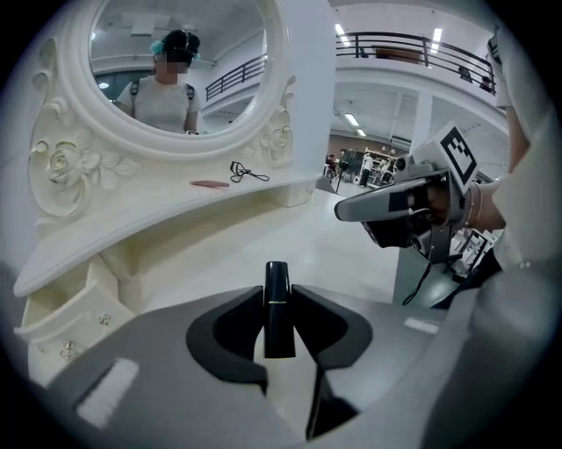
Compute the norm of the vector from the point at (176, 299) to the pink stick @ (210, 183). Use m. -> 0.188 metres
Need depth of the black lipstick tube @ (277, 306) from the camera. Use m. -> 0.093 metres
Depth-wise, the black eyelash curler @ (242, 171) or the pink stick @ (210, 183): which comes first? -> the pink stick
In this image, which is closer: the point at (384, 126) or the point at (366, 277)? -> the point at (366, 277)
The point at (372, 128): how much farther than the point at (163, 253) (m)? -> 3.318 metres
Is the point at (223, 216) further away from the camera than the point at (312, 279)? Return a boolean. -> true
